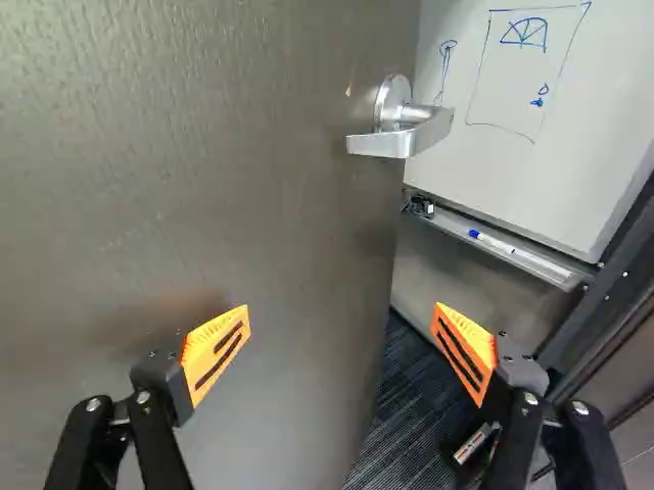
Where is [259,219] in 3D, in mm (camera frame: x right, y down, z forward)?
(-59, -27, 189)

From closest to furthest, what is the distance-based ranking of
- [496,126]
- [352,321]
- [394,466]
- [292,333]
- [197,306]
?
1. [197,306]
2. [292,333]
3. [352,321]
4. [496,126]
5. [394,466]

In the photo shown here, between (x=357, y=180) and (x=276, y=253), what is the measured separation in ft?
0.44

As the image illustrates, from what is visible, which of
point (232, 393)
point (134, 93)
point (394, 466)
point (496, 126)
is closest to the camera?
point (134, 93)

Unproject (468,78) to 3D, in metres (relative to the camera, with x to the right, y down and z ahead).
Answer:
(0.318, -0.424, 0.574)

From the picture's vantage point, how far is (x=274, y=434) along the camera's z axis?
312mm

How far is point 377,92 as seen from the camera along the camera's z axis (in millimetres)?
263

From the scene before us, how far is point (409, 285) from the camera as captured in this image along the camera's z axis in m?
1.25

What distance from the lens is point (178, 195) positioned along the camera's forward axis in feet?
0.45

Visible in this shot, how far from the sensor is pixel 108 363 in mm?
134

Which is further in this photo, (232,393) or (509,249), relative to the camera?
(509,249)

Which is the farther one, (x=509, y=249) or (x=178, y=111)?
(x=509, y=249)

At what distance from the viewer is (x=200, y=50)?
4.86 inches

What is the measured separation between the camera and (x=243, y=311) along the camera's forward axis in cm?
17.6

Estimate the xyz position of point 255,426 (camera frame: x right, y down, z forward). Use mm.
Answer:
(-89, 193, 273)

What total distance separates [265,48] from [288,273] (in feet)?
0.56

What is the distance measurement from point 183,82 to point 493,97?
0.67 metres

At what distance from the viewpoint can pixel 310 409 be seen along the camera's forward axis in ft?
1.26

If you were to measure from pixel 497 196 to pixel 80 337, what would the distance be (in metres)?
0.77

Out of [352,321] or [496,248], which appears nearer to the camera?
[352,321]

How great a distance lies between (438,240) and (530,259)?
0.44 meters

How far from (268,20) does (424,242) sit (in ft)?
3.39

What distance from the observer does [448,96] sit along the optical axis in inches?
24.92
